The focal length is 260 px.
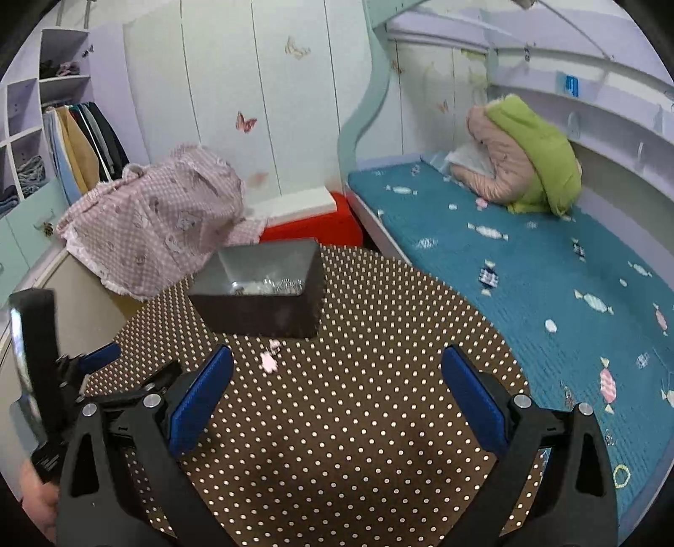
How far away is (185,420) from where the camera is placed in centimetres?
6.4

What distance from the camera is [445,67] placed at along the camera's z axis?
1158mm

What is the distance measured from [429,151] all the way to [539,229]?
949 millimetres

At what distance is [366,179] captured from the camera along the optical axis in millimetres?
1391

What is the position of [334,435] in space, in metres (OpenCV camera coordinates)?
(-0.002, 0.138, 0.192)

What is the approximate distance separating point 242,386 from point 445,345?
214mm

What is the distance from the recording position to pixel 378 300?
1.017ft

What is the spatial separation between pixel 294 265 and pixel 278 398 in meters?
0.17

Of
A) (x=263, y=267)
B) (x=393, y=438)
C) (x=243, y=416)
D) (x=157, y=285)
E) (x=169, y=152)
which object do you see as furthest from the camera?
(x=169, y=152)

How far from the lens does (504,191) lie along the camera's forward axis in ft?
3.13

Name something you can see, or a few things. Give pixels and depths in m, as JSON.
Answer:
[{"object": "blue bed", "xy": [506, 274], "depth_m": 0.694}]

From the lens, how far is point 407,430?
185mm

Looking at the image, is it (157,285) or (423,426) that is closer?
(423,426)

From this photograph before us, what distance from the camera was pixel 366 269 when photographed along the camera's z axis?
358mm

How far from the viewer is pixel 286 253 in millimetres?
319

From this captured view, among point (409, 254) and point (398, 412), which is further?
point (409, 254)

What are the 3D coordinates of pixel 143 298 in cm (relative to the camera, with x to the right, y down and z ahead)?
(-76.2, 9.8, 81.0)

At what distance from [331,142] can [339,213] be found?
46.8 cm
